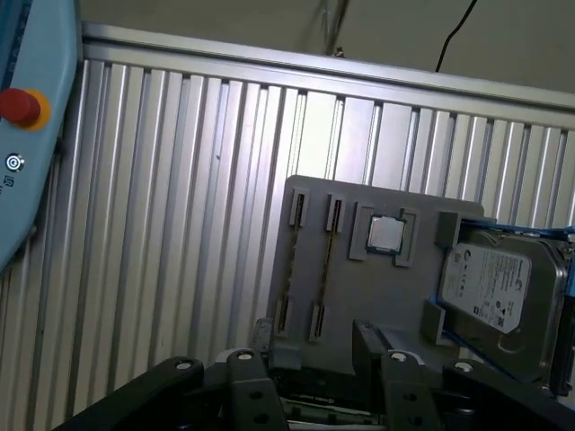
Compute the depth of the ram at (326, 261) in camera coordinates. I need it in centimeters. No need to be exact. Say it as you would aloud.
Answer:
Thirty-six centimetres.
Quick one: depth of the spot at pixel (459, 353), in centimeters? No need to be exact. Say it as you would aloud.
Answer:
Thirty-seven centimetres.
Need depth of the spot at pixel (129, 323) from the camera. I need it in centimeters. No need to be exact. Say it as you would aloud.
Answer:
Thirty-seven centimetres.
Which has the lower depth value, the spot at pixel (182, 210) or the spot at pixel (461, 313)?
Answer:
The spot at pixel (461, 313).
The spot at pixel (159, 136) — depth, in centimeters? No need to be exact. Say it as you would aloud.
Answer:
Thirty-six centimetres.
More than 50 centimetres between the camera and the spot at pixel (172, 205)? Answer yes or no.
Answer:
No.
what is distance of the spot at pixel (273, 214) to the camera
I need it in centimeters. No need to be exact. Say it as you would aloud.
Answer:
Thirty-six centimetres.
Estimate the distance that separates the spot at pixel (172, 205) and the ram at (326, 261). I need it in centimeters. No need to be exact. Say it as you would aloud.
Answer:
Seventeen centimetres.
